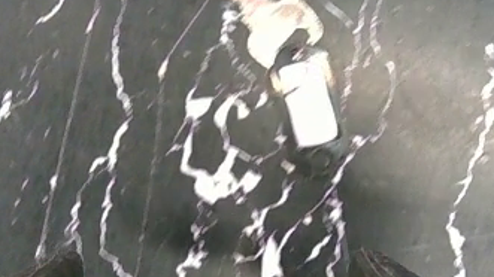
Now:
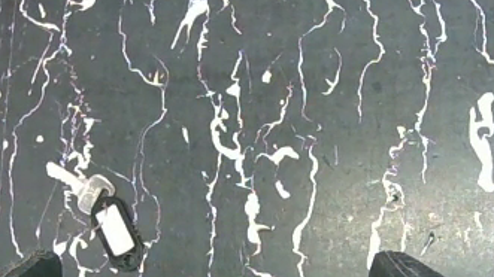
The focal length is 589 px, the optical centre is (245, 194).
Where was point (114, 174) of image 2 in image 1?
[324, 7]
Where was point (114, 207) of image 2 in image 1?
[317, 69]
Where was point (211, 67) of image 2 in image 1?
out of view
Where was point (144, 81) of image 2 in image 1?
out of view
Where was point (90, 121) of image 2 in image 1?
out of view
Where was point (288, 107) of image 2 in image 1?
out of view
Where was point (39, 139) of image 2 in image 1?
out of view
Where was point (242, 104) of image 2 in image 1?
out of view
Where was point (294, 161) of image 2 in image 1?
out of view
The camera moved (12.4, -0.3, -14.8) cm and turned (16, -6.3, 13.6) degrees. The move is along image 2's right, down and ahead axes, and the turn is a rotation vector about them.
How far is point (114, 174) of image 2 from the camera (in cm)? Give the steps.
Same point in image 1: (324, 7)
Lens distortion: small
Corrected for the turn = (324, 7) rotated by (-16, 6.3, -13.6) degrees = (359, 154)
Parallax in x = 359 - 114 = 245 px
Pixels from centre = 359 - 245 = 114 px
Depth = (focal length * move right - pixels from centre * move ahead) / parallax = (589 * 12.4 - 114 * (-14.8)) / 245 = (7303.6 - (-1687.2)) / 245 = 8990.8 / 245 = 36.7 cm
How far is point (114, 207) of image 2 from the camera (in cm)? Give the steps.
Same point in image 1: (317, 69)
Lens distortion: small
Corrected for the turn = (317, 69) rotated by (-16, 6.3, -13.6) degrees = (369, 212)
Parallax in x = 369 - 114 = 255 px
Pixels from centre = 369 - 245 = 124 px
Depth = (focal length * move right - pixels from centre * move ahead) / parallax = (589 * 12.4 - 124 * (-14.8)) / 255 = (7303.6 - (-1835.2)) / 255 = 9138.8 / 255 = 35.8 cm
